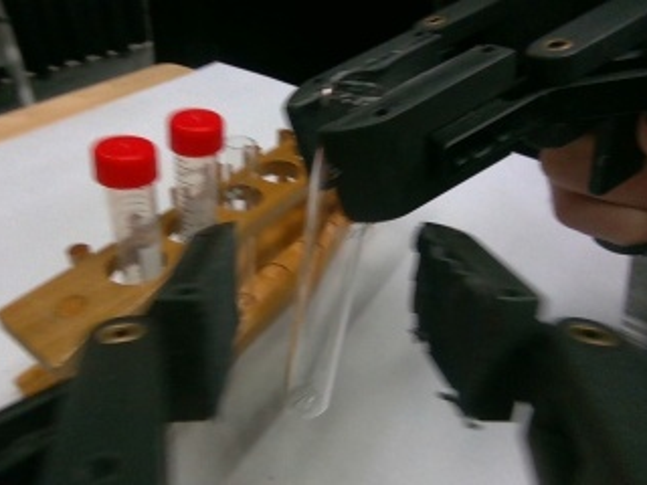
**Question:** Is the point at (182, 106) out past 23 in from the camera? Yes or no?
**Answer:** No

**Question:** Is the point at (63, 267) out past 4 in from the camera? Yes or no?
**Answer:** Yes

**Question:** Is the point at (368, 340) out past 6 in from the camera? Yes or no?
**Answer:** Yes

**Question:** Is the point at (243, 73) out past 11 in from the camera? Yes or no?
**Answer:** Yes

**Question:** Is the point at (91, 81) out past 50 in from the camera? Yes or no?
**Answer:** Yes

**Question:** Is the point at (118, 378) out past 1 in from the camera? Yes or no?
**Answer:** Yes

